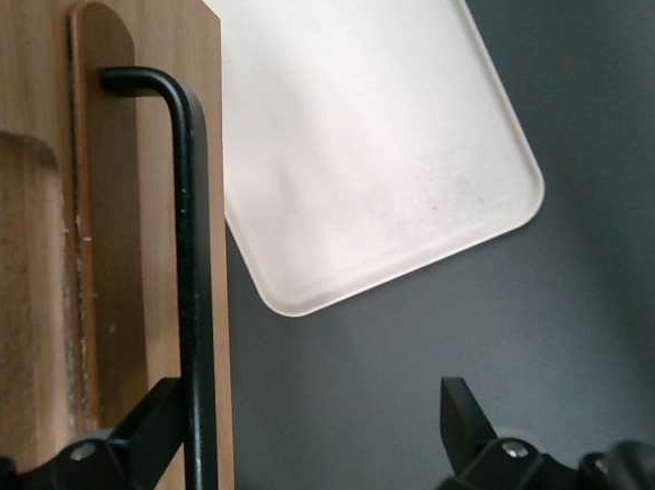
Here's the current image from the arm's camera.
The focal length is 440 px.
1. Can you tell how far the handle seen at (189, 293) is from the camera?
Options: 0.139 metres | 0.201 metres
0.139 metres
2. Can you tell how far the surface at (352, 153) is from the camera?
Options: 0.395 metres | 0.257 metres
0.395 metres
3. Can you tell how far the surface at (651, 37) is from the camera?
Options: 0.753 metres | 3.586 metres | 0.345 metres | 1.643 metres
0.345 metres
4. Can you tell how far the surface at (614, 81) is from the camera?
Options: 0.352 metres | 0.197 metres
0.352 metres
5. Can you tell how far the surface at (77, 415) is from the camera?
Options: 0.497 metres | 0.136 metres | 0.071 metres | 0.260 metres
0.136 metres
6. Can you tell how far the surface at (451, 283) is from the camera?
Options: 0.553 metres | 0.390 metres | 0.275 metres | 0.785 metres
0.390 metres
